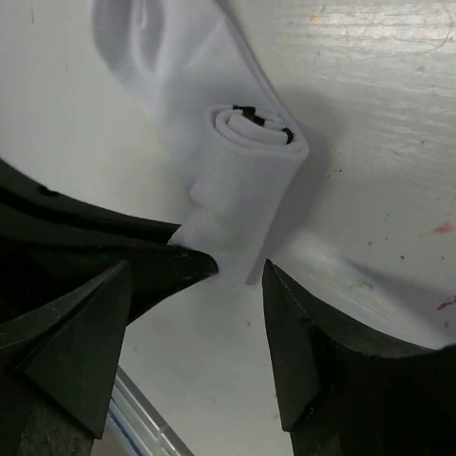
<question>How far ahead of the fingertips, along the approach axis, is the white ribbed fabric sock?
A. 82 mm B. 126 mm</question>
<answer>B</answer>
<question>right of the claw: the white ribbed fabric sock?
A. Yes B. No</question>
<answer>B</answer>
